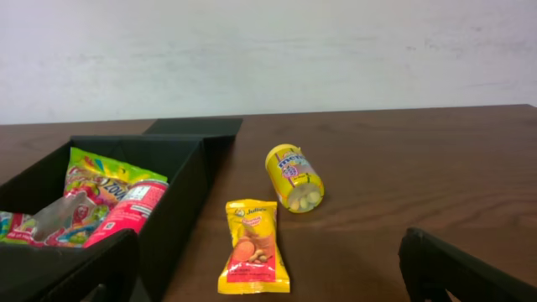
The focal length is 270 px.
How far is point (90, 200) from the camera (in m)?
0.32
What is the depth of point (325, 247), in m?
0.30
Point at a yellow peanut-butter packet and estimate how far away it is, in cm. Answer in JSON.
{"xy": [254, 273], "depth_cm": 24.9}
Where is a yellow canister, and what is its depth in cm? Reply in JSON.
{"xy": [299, 187], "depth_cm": 31.2}
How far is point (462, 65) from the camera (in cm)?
54.8
